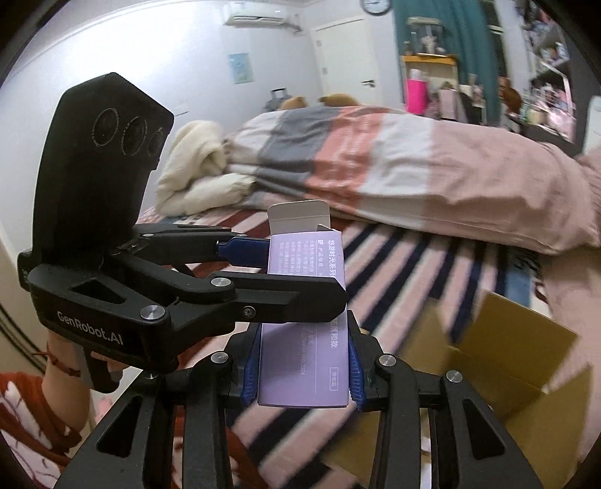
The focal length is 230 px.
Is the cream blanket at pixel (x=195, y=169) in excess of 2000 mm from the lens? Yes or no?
No.
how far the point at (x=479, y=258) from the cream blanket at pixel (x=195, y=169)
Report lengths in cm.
88.8 cm.
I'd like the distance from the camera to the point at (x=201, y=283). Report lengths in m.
0.068 m.
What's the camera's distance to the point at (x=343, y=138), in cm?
59.2 cm.
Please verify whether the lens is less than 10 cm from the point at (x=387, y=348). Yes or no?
No.
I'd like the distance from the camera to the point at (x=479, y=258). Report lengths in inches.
15.6 in.
